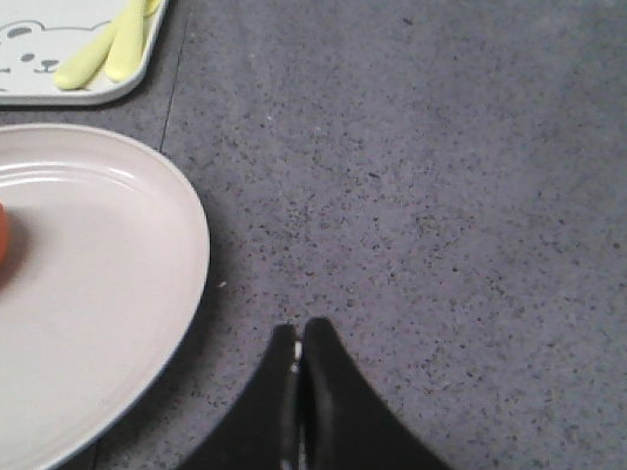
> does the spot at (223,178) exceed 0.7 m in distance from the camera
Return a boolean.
False
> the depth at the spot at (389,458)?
0.070 m.
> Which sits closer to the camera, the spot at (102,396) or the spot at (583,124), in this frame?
The spot at (102,396).
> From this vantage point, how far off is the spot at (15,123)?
0.355 m.
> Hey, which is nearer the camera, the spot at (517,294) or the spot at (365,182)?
The spot at (517,294).
